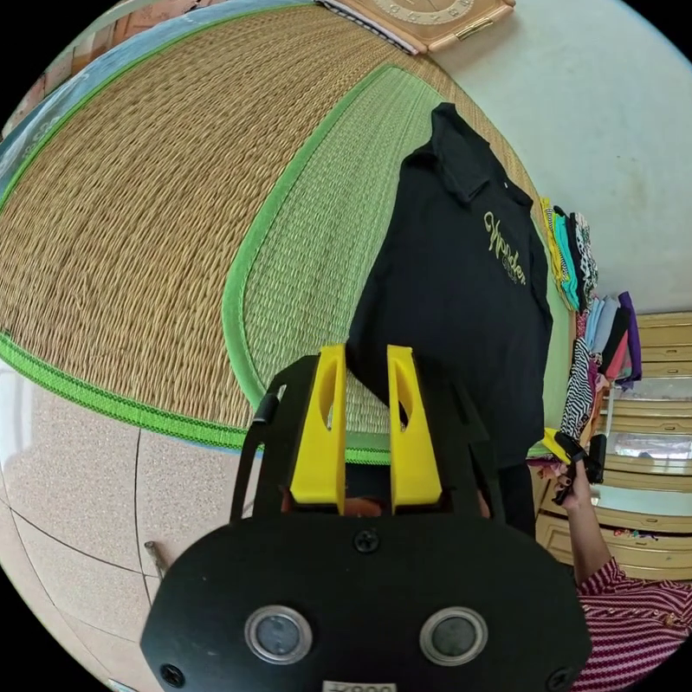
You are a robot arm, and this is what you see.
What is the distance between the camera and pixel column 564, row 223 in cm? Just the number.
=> 73.4
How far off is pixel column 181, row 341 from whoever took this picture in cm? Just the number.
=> 16.5
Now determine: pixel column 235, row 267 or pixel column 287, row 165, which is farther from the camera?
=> pixel column 287, row 165
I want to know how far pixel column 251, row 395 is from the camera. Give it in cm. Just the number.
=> 18.7
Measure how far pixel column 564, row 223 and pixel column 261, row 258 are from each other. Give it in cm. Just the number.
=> 126.6
